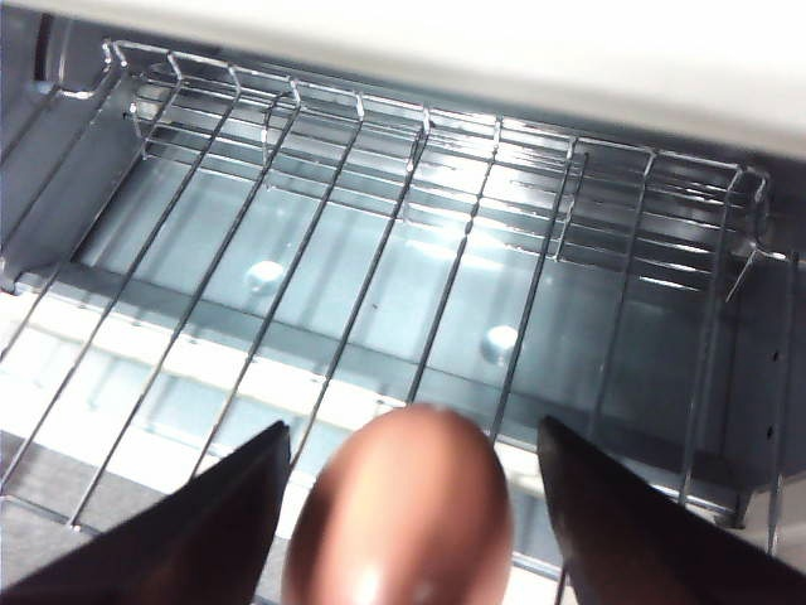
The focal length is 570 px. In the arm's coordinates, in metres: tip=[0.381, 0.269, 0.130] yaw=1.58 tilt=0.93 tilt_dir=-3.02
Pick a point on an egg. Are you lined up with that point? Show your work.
Egg: pixel (399, 512)
Where the gripper would land if it went straight down: (417, 437)
Error right in the picture ≈ 0.000 m
Error up in the picture ≈ -0.019 m
Picture right, in the arm's axes = (cos(yaw), sin(yaw)) = (cos(1.58), sin(1.58)) = (-0.009, 1.000)
Picture up, in the arm's axes = (-sin(yaw), cos(yaw)) = (-1.000, -0.009)
Move = error right × picture right + error up × picture up = 0.000 × (-0.009, 1.000) + (-0.019) × (-1.000, -0.009) = (0.019, 0.000) m
Target = tip + move = (0.381, 0.269) + (0.019, 0.000) = (0.400, 0.269) m
Distance to move = √(0.019² + 0.000²) = 0.019 m
Lined up (within 0.02 m)? 0.019 < 0.02, so yes
